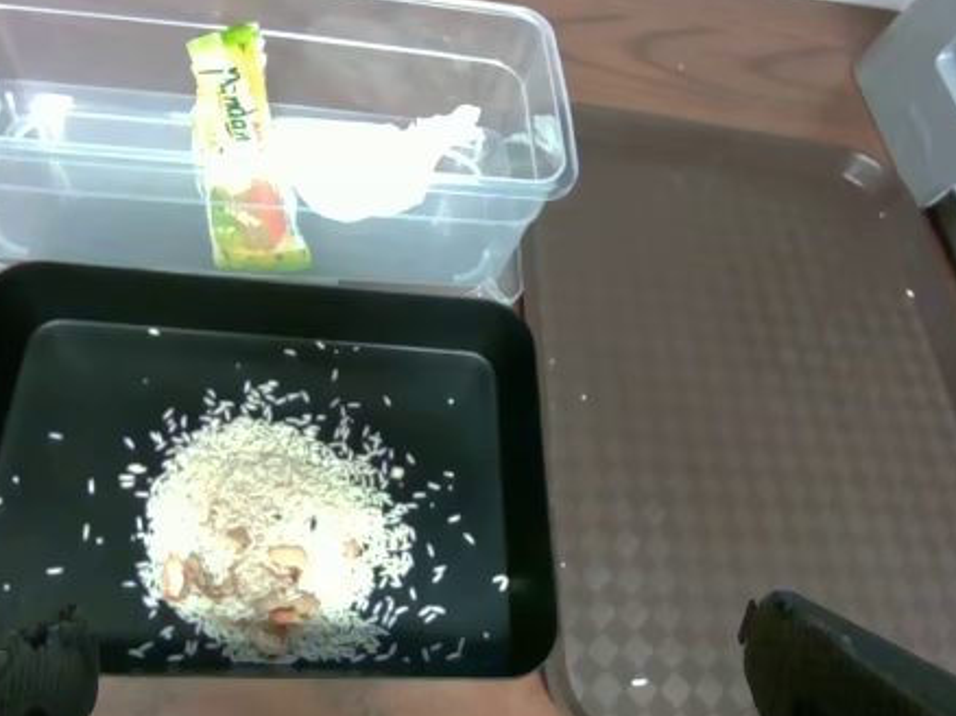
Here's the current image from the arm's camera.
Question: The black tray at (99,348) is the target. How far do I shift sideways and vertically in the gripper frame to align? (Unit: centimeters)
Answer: left: 16.3 cm, down: 7.2 cm

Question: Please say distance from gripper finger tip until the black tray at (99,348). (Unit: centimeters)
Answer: 32.1 cm

